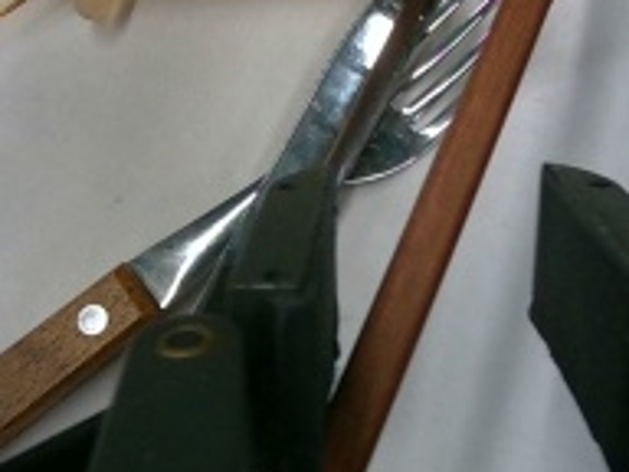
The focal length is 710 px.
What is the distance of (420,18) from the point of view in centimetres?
15.0

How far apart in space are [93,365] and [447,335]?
7.1 cm

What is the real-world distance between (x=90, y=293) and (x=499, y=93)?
91 mm

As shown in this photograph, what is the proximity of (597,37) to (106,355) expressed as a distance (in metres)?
0.13

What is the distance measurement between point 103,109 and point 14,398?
0.210 ft

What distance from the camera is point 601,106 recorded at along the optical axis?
0.496 feet

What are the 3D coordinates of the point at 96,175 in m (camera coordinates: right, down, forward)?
(-0.048, -0.014, 0.163)

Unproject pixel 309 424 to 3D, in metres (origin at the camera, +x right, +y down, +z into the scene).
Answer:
(0.000, 0.018, 0.072)

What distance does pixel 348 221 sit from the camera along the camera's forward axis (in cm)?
15.4

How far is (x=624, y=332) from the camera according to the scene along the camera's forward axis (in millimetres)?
72

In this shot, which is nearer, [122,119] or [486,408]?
[486,408]

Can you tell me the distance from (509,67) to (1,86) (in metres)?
0.12

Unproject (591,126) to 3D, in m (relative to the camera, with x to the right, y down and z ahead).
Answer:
(0.061, -0.024, 0.151)

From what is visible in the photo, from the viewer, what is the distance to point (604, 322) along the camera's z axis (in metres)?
0.08

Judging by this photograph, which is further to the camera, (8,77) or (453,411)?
(8,77)

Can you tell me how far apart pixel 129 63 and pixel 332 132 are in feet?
0.18

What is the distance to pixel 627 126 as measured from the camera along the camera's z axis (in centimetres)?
15.0

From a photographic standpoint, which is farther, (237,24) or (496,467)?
(237,24)

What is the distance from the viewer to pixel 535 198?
5.90 inches

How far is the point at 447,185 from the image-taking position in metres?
0.08

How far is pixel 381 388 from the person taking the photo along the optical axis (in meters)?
0.08
